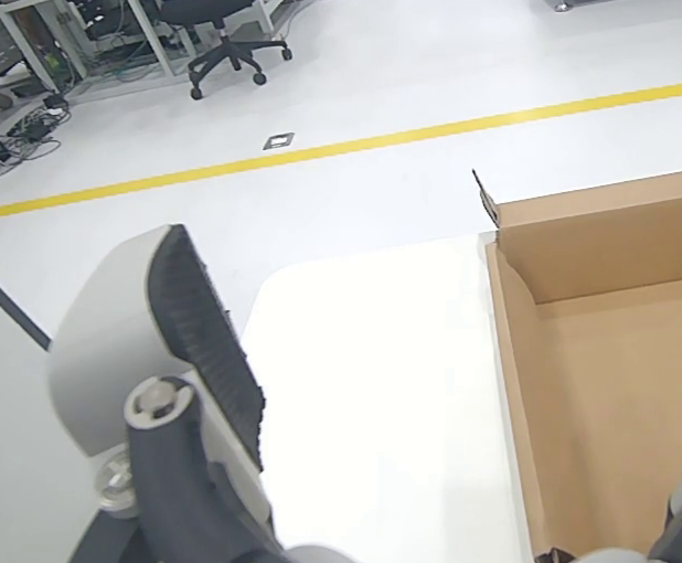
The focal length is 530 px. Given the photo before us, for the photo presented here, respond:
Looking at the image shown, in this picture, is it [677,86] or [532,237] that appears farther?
[677,86]

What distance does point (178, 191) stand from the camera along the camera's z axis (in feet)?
7.838

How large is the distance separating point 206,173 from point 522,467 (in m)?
2.373

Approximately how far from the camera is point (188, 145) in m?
2.742

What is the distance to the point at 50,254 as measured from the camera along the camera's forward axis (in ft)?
7.616

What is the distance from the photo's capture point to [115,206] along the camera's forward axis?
8.042ft

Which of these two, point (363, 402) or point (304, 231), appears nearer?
point (363, 402)

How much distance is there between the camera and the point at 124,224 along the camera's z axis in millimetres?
2315

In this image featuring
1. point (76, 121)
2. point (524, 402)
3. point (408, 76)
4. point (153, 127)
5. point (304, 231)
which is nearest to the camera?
point (524, 402)

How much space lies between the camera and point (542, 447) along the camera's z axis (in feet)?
0.822

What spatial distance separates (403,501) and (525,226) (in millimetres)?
203

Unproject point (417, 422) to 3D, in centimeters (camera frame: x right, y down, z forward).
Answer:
(5.2, 9.7, 36.6)

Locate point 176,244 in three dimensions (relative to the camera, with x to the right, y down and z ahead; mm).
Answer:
(-32, -7, 113)

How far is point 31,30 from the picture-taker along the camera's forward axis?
12.429ft

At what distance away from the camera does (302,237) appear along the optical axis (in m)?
1.877

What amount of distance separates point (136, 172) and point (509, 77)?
1797 mm

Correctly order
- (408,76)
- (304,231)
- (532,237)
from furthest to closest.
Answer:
(408,76) > (304,231) > (532,237)

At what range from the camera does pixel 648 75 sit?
1.971 metres

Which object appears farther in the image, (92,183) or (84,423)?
(92,183)

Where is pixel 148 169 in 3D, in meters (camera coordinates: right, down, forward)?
(-0.882, -0.524, 2.660)

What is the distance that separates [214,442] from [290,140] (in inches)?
97.04

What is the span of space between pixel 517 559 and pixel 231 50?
346.8 cm

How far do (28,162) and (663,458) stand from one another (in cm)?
351.2
